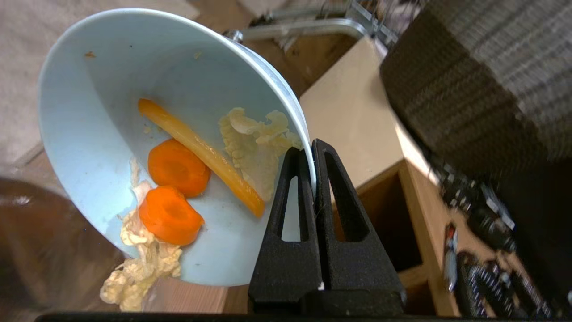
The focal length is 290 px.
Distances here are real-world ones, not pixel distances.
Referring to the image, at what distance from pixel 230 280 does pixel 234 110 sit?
0.282 ft

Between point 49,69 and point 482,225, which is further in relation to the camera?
point 482,225

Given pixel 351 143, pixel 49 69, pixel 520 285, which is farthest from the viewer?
pixel 351 143

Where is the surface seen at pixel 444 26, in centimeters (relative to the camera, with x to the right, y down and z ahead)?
(26.5, -23.0, 48.2)

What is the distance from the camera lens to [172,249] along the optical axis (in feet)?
0.476

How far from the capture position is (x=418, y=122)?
525mm

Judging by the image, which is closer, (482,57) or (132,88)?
(132,88)

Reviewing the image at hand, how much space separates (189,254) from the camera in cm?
15.4

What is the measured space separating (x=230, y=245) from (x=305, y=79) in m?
1.415

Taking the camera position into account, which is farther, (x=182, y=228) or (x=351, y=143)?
(x=351, y=143)

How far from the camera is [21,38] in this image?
1.992 ft

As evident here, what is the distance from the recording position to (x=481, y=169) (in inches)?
19.79

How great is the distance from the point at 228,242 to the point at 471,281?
0.281 metres

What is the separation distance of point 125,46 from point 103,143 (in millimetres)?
53

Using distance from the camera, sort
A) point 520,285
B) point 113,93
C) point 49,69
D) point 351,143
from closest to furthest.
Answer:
point 49,69 → point 113,93 → point 520,285 → point 351,143

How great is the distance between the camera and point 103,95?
0.427ft

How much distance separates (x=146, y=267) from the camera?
0.136 m

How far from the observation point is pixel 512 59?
0.416 m

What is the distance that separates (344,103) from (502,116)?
392 millimetres

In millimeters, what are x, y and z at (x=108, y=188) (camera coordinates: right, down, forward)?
(-90, 13, 142)

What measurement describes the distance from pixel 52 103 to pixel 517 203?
36.79 inches

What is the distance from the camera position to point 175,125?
14.6cm

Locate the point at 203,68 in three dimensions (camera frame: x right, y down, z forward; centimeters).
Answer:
(-4.0, -4.5, 13.6)
